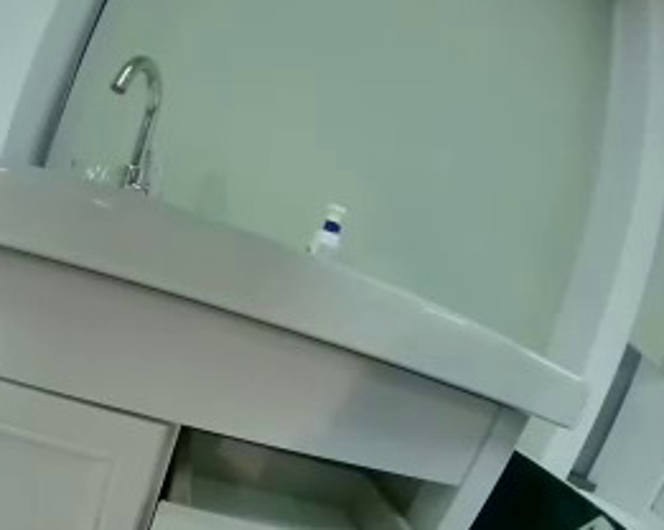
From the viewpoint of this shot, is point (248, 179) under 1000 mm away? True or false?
True.
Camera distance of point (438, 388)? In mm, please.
About 317 mm from the camera.
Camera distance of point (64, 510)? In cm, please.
Looks like 20.4 cm.
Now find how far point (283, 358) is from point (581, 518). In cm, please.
My estimate is 40.9 cm.
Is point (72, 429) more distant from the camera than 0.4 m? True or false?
False.
